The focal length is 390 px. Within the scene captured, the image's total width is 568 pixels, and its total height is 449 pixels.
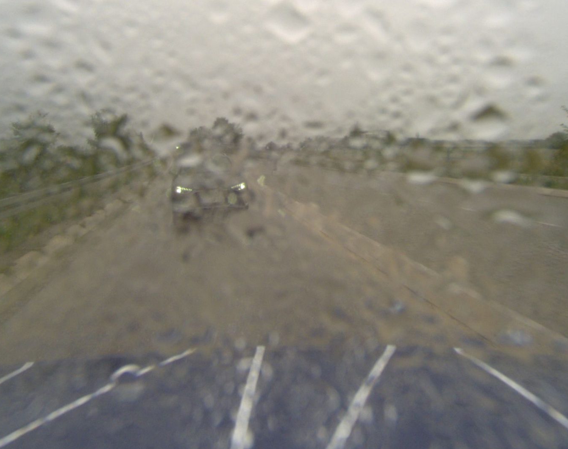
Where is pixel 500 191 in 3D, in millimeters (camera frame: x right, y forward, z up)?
(7100, 13228, 1159)

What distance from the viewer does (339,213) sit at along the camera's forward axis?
8.41m

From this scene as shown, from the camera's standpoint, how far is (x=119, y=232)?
7987mm

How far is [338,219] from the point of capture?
791 centimetres

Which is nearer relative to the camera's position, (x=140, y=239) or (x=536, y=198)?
(x=140, y=239)

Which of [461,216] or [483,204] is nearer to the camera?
[461,216]

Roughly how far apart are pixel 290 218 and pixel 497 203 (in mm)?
8825

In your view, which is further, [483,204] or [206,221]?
[483,204]

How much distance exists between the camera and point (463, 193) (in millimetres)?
15542

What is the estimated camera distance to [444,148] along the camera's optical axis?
21665mm

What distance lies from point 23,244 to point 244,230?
3.87m

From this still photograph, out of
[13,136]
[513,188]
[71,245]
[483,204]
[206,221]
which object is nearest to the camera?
[71,245]

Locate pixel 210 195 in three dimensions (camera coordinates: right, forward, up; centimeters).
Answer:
(-167, 849, 65)

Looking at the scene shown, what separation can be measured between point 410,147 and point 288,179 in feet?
38.1

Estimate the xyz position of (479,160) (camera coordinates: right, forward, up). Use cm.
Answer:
(964, 1957, 328)

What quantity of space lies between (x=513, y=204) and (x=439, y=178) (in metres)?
3.50

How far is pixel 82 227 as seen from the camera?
7780mm

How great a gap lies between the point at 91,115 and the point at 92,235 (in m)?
29.0

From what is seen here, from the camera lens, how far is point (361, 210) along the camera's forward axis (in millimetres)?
8774

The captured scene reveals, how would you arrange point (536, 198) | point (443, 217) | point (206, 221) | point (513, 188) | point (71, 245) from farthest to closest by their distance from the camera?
point (513, 188) → point (536, 198) → point (206, 221) → point (443, 217) → point (71, 245)

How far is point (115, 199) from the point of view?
12.3 meters

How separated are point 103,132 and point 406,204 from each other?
30.6 metres

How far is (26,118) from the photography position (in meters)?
18.9
